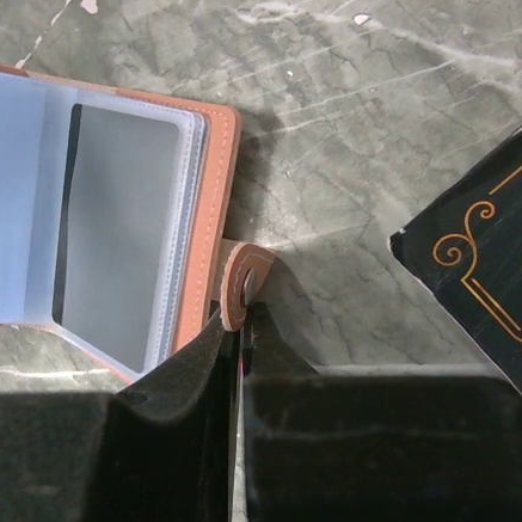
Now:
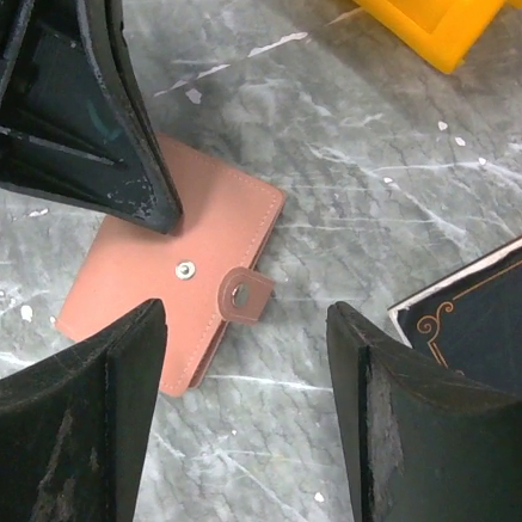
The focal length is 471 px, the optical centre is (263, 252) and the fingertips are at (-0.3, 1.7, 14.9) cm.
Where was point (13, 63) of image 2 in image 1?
out of view
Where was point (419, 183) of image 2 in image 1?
[415, 3]
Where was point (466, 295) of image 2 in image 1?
[514, 182]
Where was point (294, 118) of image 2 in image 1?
out of view
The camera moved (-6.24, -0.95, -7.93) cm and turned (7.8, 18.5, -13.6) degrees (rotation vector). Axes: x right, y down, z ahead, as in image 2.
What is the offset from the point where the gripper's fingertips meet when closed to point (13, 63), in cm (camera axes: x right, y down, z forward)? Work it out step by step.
Same point in image 1: out of view, so can't triangulate
Depth ≈ 14.8 cm
Right of the camera = (x - centre x) * depth / focal length = (13 - 263) * 14.8 / 471 = -7.9 cm
Down from the camera = (y - centre y) * depth / focal length = (63 - 252) * 14.8 / 471 = -5.9 cm
From the fingertips = (right, down, depth) - fingertips = (-7.9, -5.9, 14.8) - (-0.3, 1.7, 14.9) = (-7.6, -7.6, -0.1) cm
Between the fingers? no
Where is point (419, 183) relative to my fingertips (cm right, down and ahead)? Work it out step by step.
Same point in image 1: (415, 3)
Lens distortion: small
Corrected for the turn = (415, 3) rotated by (-7.8, -18.5, 13.6) degrees = (296, 112)
Shift in x = 296 - 419 = -123 px
Pixels from centre = 296 - 263 = 33 px
Depth = (focal length * move right - pixels from centre * move ahead) / shift = (471 * (-6.24) - 33 * (-7.93)) / (-123) = (-2939.04 - (-261.69)) / (-123) = -2677.35 / (-123) = 21.8 cm
Right of the camera = (x - centre x) * depth / focal length = (419 - 263) * 21.8 / 471 = 7.2 cm
Down from the camera = (y - centre y) * depth / focal length = (183 - 252) * 21.8 / 471 = -3.2 cm
From the fingertips = (right, down, depth) - fingertips = (7.2, -3.2, 21.8) - (-0.3, 1.7, 14.9) = (7.5, -4.9, 6.9) cm
Between the fingers? no
